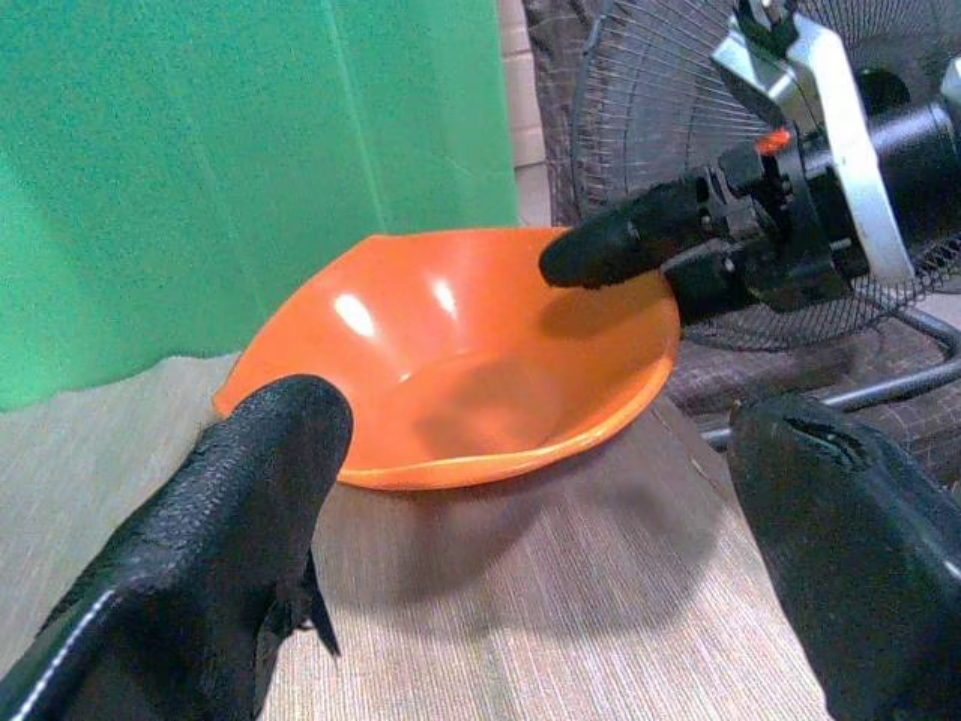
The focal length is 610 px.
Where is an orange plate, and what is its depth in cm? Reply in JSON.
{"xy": [482, 374], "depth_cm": 31.1}
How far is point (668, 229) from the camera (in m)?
0.206
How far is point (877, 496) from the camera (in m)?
0.065
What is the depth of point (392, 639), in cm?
20.2
